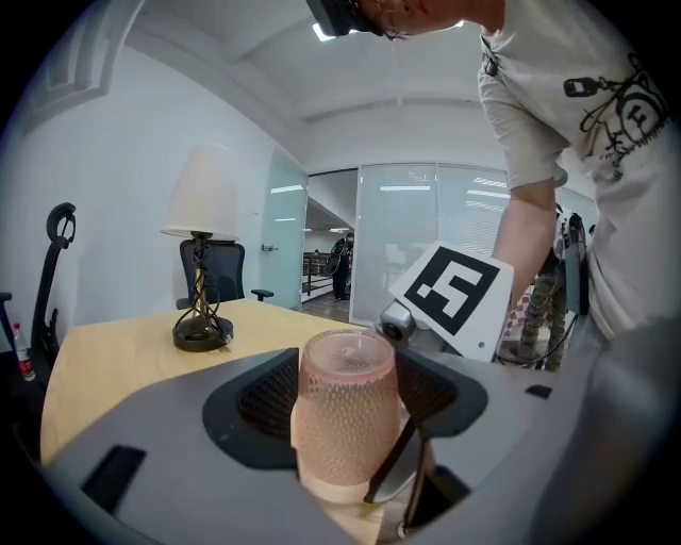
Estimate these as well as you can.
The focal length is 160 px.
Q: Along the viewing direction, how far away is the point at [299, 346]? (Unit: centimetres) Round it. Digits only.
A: 31
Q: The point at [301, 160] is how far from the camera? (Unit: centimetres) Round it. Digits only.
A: 229
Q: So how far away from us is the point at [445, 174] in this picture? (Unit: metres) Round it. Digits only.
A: 1.70
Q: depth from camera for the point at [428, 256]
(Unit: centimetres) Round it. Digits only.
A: 12
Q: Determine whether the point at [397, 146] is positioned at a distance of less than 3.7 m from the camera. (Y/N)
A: Y.
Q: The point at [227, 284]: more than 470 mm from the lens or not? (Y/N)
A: Y.
